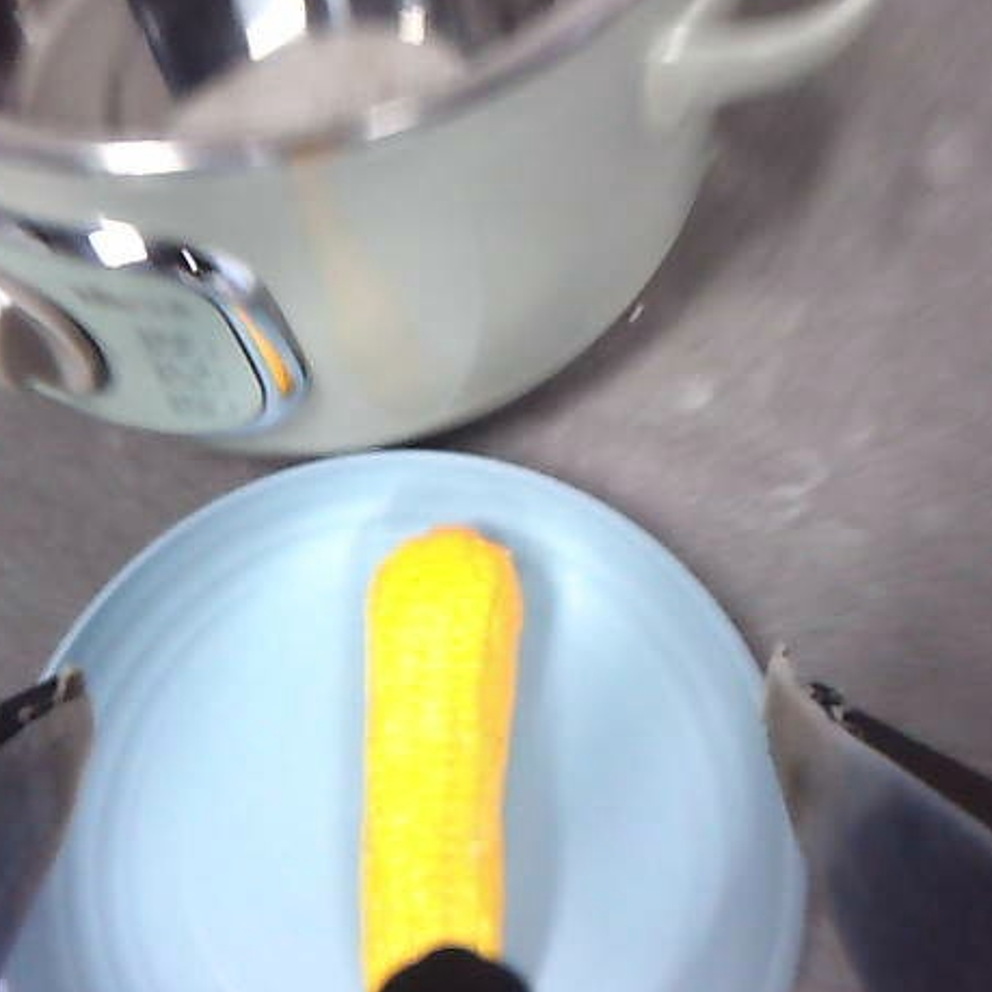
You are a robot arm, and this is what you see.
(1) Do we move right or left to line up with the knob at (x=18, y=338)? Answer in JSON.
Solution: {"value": "left"}
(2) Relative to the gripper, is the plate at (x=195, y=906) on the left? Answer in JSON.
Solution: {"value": true}
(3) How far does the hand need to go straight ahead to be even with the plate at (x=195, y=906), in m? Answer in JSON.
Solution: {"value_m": 0.083}
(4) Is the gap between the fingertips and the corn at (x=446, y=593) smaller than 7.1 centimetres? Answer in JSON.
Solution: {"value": false}
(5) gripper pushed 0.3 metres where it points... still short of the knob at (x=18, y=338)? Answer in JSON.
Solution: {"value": false}
